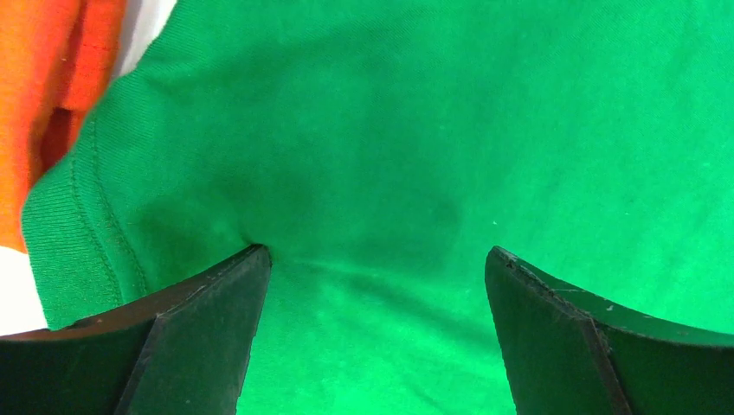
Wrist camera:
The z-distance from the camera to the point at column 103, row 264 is 11.9 cm.
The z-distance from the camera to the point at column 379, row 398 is 18.8 cm.
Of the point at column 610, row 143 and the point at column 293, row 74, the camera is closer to the point at column 293, row 74.
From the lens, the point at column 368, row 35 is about 13.5 cm away.
